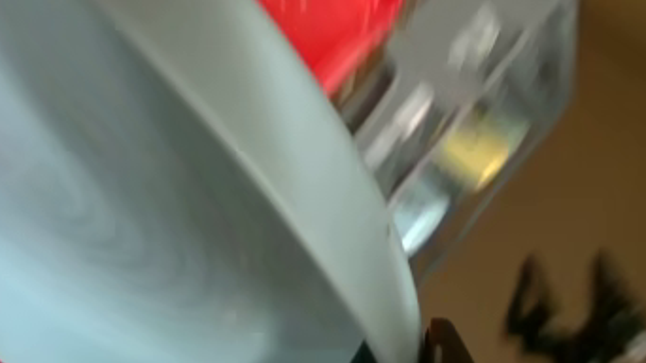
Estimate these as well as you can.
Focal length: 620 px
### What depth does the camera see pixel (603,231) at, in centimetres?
90.4 cm

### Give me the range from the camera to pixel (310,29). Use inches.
18.3 in

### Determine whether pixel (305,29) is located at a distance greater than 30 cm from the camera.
Yes

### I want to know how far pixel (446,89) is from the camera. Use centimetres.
56.5 cm

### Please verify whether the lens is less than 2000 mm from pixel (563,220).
Yes

